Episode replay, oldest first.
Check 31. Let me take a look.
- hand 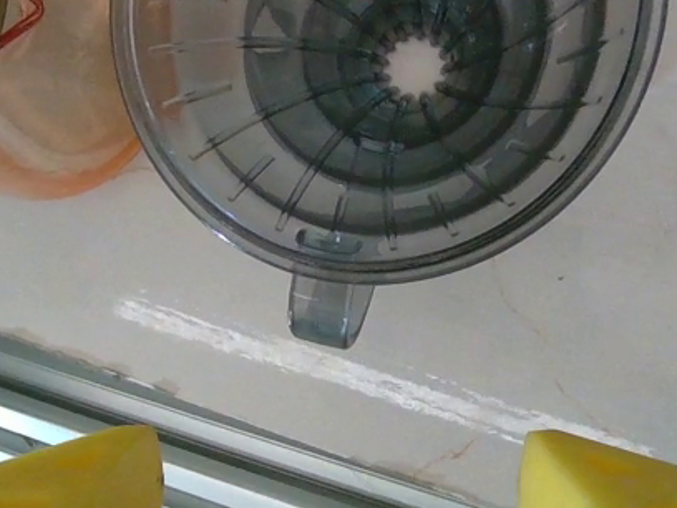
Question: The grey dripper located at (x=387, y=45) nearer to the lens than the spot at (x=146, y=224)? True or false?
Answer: True

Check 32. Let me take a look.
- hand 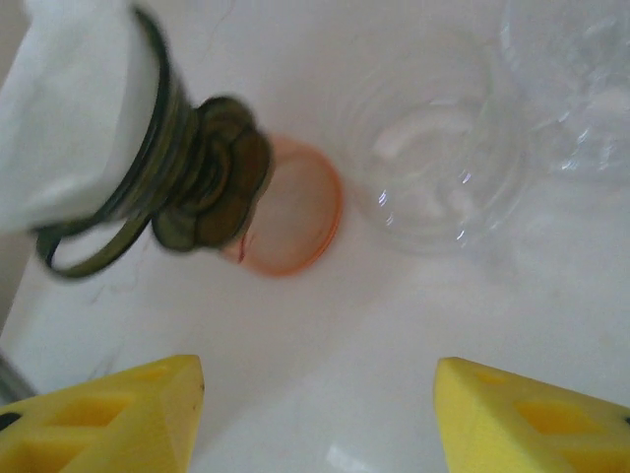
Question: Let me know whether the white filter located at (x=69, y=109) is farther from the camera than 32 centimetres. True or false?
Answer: False

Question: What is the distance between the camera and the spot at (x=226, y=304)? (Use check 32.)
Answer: 31.5 centimetres

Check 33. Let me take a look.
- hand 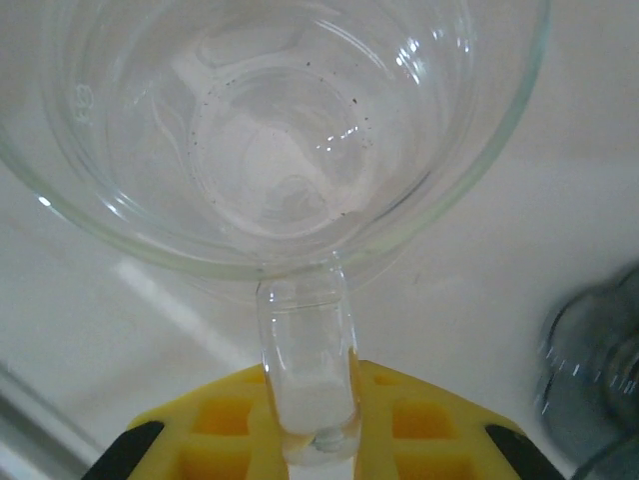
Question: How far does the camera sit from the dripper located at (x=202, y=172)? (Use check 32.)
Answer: 21.1 centimetres

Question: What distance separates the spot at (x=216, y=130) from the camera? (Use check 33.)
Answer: 16.5 centimetres

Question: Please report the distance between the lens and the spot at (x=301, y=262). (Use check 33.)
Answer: 16.0 centimetres

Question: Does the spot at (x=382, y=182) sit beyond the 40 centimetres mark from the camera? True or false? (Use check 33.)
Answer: False

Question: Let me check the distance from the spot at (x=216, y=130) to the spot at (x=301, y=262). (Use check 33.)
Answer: 6.6 centimetres

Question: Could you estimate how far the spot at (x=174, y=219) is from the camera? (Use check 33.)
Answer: 16.9 centimetres

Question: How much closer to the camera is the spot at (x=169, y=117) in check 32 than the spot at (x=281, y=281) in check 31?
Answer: 7.1 centimetres

